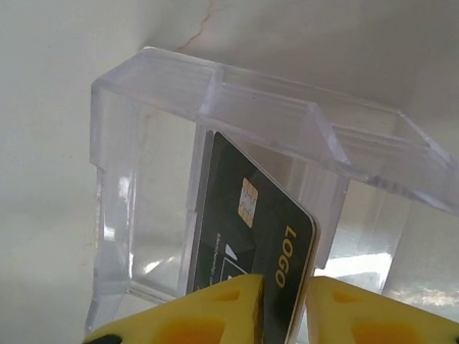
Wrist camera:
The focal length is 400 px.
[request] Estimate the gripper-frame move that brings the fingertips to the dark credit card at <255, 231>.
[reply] 0.008 meters to the left, 0.008 meters up and 0.013 meters forward
